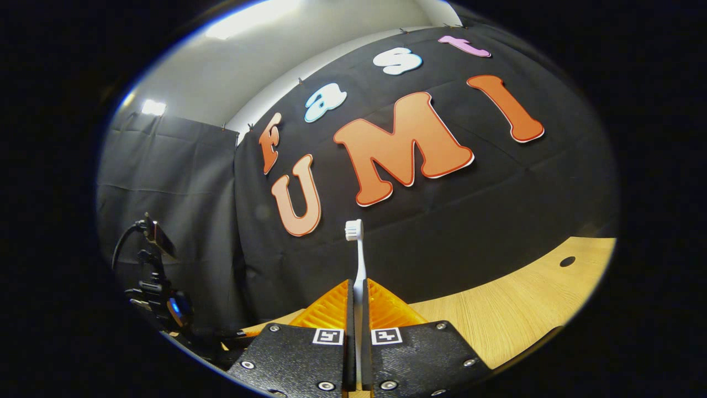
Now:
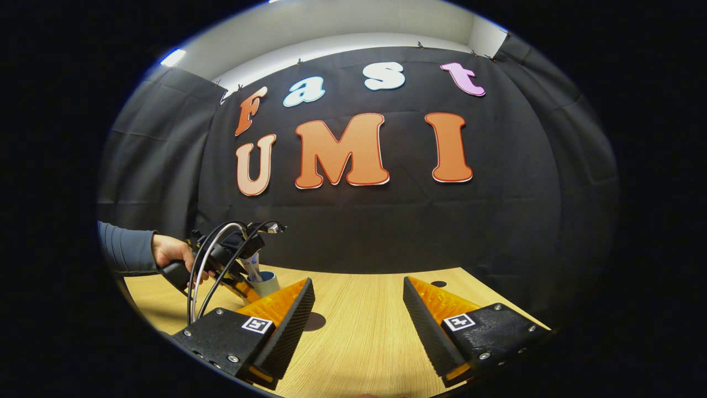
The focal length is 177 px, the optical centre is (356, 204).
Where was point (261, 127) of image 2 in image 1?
[291, 154]
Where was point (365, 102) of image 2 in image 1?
[399, 86]
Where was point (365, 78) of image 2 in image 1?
[382, 67]
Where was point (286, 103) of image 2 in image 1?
[308, 119]
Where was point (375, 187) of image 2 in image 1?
[462, 172]
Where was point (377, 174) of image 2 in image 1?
[458, 154]
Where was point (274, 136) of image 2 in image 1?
[310, 156]
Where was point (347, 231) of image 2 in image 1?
[449, 241]
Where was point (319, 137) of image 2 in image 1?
[366, 137]
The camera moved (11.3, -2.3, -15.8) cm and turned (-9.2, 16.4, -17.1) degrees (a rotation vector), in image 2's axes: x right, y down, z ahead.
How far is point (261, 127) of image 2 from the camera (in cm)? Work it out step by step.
In image 1: (291, 154)
Lens distortion: too large to triangulate
Depth ~ 74.1 cm
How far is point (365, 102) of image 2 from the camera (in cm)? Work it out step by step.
In image 1: (399, 86)
Lens distortion: too large to triangulate
Depth ~ 57.8 cm
